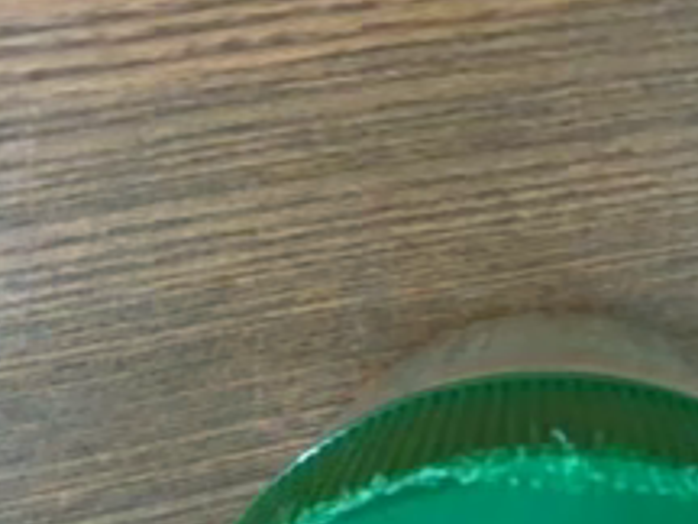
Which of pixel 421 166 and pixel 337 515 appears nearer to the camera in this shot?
pixel 337 515

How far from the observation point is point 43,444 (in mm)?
149

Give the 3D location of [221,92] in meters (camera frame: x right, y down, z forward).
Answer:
(-0.016, -0.022, 0.147)

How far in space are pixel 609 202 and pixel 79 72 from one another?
0.237 feet

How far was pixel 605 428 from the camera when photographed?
0.074 meters

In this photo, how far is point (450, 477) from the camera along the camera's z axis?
0.222ft

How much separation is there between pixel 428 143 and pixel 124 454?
0.194ft

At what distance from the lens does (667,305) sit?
149mm

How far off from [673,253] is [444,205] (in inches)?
1.35

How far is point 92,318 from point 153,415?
0.015 metres

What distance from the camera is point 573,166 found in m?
0.148

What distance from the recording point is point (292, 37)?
14.7 centimetres

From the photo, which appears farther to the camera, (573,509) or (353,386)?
(353,386)

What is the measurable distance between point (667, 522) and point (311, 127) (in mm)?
93

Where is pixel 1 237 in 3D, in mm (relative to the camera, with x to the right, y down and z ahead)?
(-44, -3, 148)

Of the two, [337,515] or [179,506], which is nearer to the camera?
[337,515]

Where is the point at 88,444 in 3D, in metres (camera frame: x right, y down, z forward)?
(-0.034, 0.025, 0.149)

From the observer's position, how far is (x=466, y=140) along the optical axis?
0.148 m

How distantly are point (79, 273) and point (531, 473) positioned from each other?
94 millimetres

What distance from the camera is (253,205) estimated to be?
148mm

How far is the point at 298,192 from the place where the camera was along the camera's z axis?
14.8 cm
